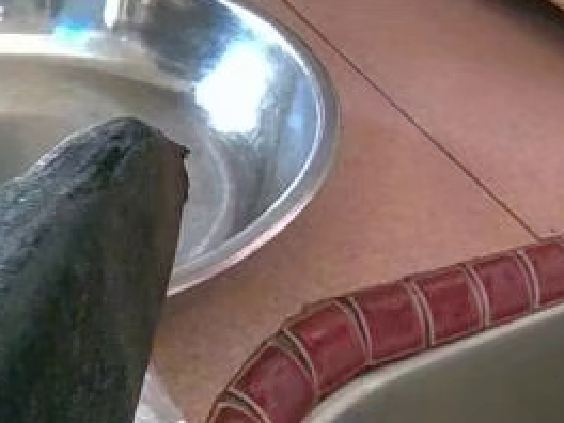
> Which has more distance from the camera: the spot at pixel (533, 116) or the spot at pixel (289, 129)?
The spot at pixel (533, 116).
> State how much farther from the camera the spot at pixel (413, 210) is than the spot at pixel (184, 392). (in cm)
Looks like 6.6 cm.
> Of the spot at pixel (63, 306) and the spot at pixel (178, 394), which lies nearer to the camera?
Should be the spot at pixel (63, 306).
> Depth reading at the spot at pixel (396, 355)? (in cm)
The depth is 21.6 cm.
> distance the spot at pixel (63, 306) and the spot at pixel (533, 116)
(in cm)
It comes to 26.9 cm.
